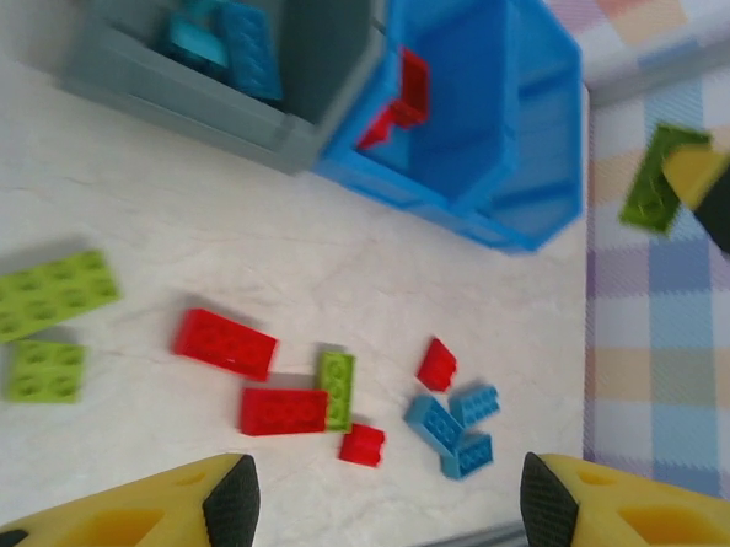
Counting pixel columns from the left edge, does the light blue brick at column 473, row 455 sit in a lower-numbered column than the long green brick at column 42, row 295?
no
Would pulling the long green brick at column 42, row 295 to the right bring it closer to the centre of the photo?
yes
A rope from the camera is just long enough to reach the long green brick at column 42, row 295. Would it reach the light blue brick at column 473, row 455 too?
no
Suppose someone stood far beyond both objects, looking straight back toward the camera. Which would be farther from them, the long green brick at column 42, row 295 or the light blue brick at column 473, row 455?
the long green brick
Calling sorted(objects, key=lambda o: o.y) on pixel coordinates with y pointing down, which is last, the long green brick at column 42, row 295 or the light blue brick at column 473, row 455?
the light blue brick
